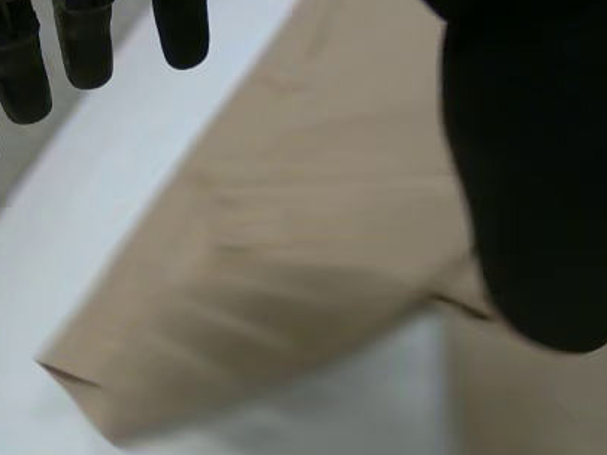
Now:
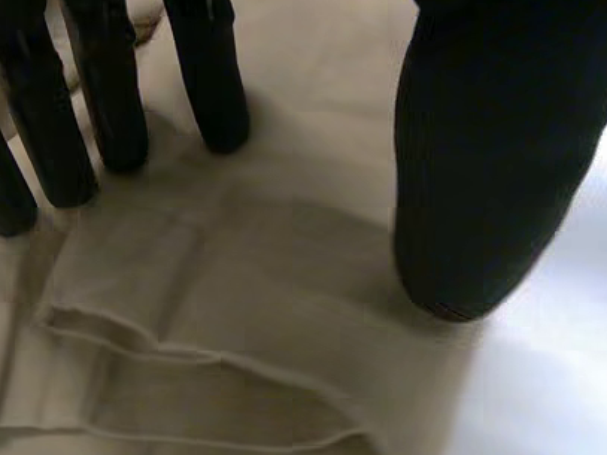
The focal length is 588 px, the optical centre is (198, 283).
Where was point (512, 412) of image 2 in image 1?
out of view
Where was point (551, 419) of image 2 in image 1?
out of view
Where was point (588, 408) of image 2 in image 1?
out of view
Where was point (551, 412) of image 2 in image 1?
out of view
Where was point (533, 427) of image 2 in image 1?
out of view
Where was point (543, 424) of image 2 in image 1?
out of view
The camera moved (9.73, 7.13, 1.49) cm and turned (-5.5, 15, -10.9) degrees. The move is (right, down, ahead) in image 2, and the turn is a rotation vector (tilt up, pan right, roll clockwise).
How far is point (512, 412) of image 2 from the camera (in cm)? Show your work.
Match in image 1: out of view, so can't triangulate
Estimated depth: about 22.4 cm
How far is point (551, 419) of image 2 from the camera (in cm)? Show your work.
Match in image 1: out of view, so can't triangulate
Estimated depth: about 22.1 cm
